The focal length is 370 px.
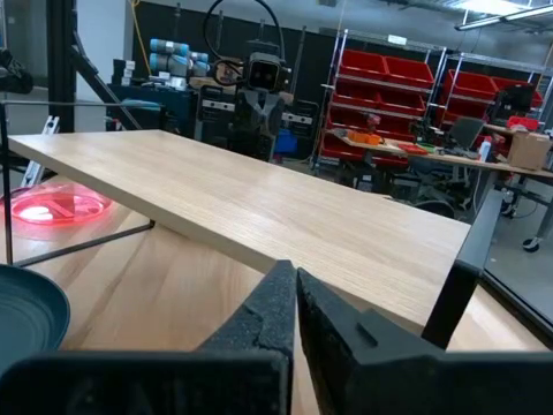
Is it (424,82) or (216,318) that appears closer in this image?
(216,318)

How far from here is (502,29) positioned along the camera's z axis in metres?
4.218

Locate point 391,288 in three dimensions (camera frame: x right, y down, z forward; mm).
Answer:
(58, 41, 193)

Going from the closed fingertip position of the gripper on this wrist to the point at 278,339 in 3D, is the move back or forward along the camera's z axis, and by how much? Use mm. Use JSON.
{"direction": "back", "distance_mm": 47}

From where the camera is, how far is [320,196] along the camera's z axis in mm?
319

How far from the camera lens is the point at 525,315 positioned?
46.5 centimetres

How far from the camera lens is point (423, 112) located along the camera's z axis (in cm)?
357.7

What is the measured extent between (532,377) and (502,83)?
4554 millimetres

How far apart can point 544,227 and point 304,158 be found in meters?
2.444

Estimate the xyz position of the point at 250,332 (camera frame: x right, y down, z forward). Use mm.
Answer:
(-5, 22, 64)

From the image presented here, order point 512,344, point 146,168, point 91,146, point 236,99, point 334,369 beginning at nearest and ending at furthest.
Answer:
point 334,369
point 146,168
point 91,146
point 512,344
point 236,99

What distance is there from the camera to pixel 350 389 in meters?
0.062

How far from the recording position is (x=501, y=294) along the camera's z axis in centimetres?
51.2

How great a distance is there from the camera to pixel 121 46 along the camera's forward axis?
4070mm

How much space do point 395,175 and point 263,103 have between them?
2529mm

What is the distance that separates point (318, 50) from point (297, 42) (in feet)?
0.874

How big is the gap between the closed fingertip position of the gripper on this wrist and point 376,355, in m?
0.054

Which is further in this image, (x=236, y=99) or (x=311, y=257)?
(x=236, y=99)

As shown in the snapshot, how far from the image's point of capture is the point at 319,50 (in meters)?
3.964

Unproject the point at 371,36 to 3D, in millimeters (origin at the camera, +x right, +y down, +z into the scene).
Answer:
(970, -1761, 3905)

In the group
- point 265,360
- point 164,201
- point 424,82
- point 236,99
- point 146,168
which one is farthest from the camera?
point 424,82

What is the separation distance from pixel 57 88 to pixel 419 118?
3.474 m

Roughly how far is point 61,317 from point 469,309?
1.507 ft

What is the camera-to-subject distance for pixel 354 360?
0.059 m

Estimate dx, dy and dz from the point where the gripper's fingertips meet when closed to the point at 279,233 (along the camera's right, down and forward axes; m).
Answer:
(-0.002, -0.003, 0.125)

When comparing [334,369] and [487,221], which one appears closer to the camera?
[334,369]

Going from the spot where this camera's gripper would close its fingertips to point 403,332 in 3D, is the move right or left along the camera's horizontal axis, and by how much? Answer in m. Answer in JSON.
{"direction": "right", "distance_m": 0.019}
